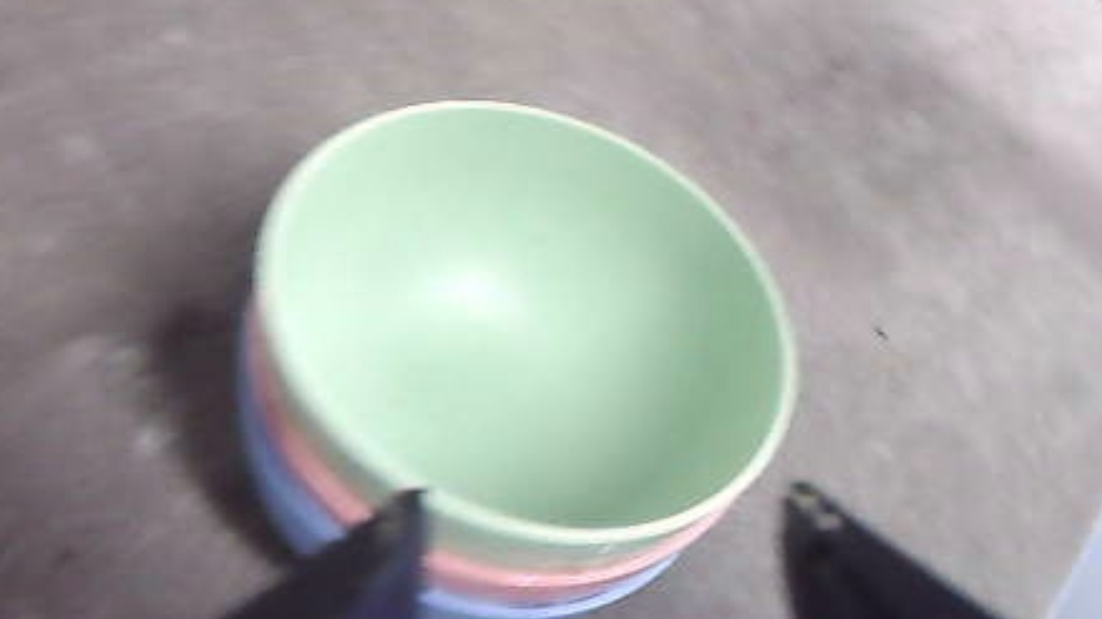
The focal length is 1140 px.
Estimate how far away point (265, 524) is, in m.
0.364
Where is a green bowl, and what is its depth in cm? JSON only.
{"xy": [524, 328], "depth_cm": 39.9}
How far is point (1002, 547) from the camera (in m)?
0.477
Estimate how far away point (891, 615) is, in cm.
9.7
